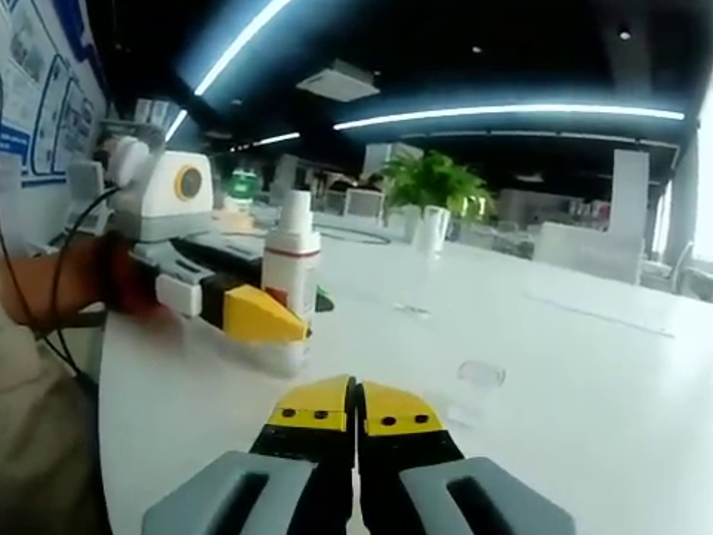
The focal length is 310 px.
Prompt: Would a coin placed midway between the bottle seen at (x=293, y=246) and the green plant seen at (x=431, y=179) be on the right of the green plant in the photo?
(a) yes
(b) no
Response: (b) no

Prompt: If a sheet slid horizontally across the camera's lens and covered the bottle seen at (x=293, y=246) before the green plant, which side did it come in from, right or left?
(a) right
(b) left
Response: (b) left

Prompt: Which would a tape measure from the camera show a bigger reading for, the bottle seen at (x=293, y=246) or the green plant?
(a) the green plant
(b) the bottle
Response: (a) the green plant

